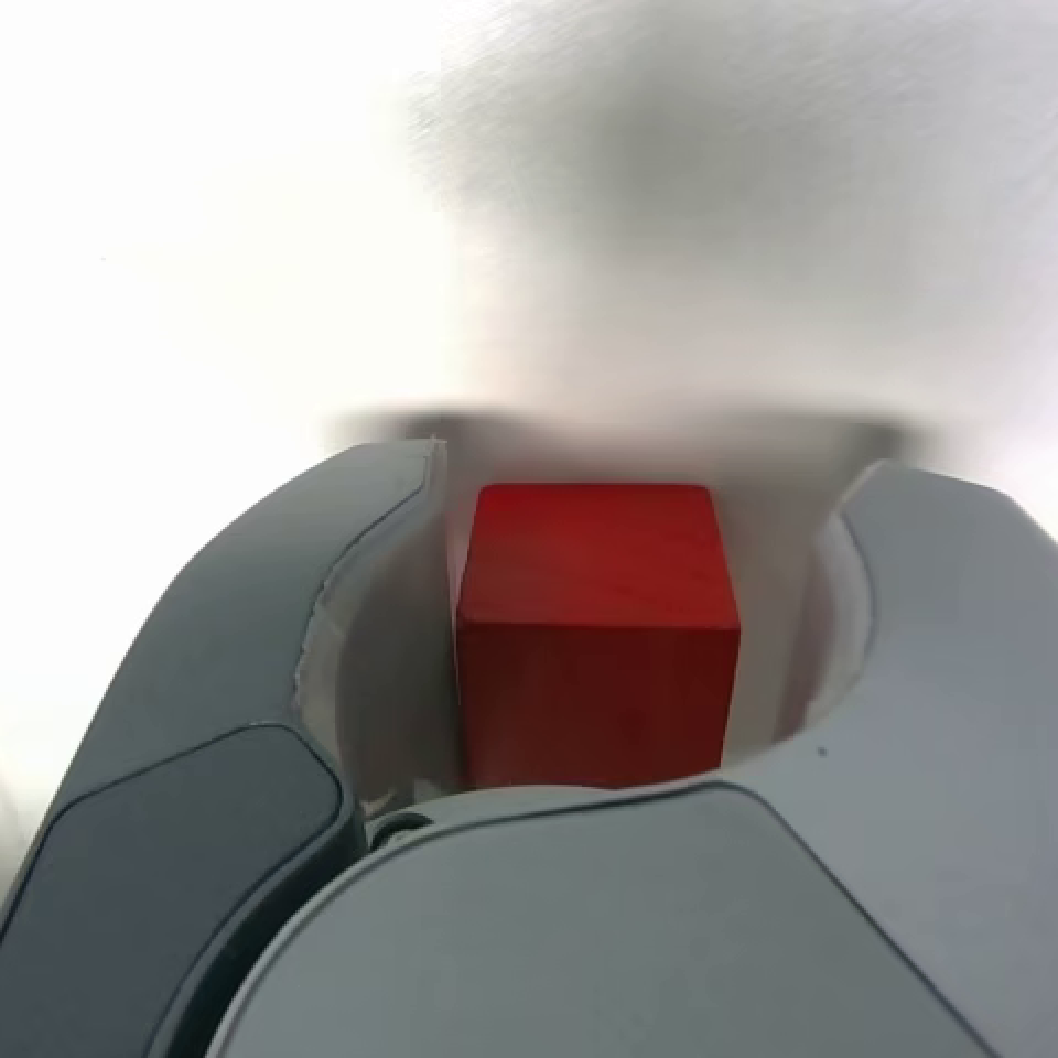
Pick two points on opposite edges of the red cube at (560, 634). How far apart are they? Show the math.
Real span ~ 3.7 cm
Edge pixels: (457, 634), (739, 634)
Span in the image = 739 - 457 = 282 px
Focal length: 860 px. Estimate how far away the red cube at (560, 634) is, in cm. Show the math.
Depth = focal length * real span / span in the image = 860 * 3.7 / 282 = 11.3 cm
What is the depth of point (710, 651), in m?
0.11
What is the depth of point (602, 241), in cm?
13.0
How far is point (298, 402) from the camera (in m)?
0.15
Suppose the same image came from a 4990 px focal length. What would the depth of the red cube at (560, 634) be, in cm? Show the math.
Depth = focal length * real span / span in the image = 4990 * 3.7 / 282 = 65.5 cm
